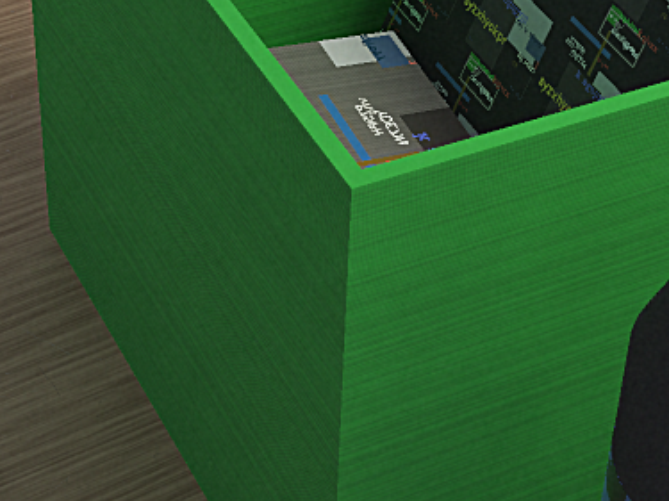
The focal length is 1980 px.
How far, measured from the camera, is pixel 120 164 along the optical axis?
70.2 cm

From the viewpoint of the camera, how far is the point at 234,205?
0.599 m

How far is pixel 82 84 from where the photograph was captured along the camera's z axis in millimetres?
718

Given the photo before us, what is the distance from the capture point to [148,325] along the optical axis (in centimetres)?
72.7

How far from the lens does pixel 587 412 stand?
2.035 ft

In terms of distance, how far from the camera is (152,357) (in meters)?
0.734

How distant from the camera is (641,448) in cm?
51.2

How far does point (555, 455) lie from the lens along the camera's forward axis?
0.627 m
